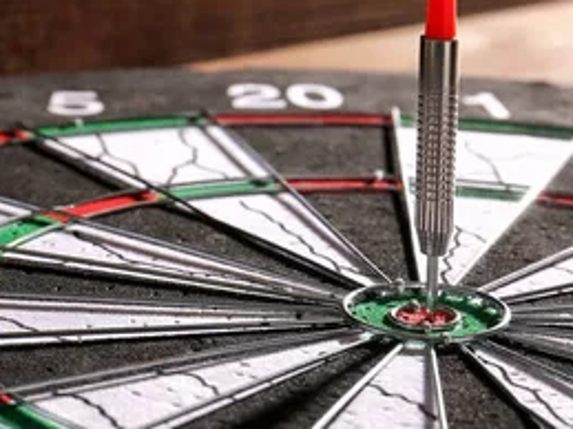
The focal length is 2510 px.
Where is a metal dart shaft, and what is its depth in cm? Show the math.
Location: (436, 153)
Edge pixels: (432, 306), (439, 40)
Span in pixels = √((439 - 432)² + (306 - 40)²) = 266 px
Actual span ≈ 5.5 cm
Depth = focal length · actual span / span in pixels = 2510 · 5.5 / 266 = 51.9 cm
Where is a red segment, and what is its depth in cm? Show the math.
Location: (304, 120)
Edge pixels: (213, 118), (390, 120)
Span in pixels = √((390 - 213)² + (120 - 118)²) = 177 px
Actual span ≈ 4.9 cm
Depth = focal length · actual span / span in pixels = 2510 · 4.9 / 177 = 69.5 cm
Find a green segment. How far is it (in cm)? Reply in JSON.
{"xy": [507, 127], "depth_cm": 69.8}
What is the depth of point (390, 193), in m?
0.628
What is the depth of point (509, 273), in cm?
56.3
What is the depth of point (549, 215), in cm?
61.1
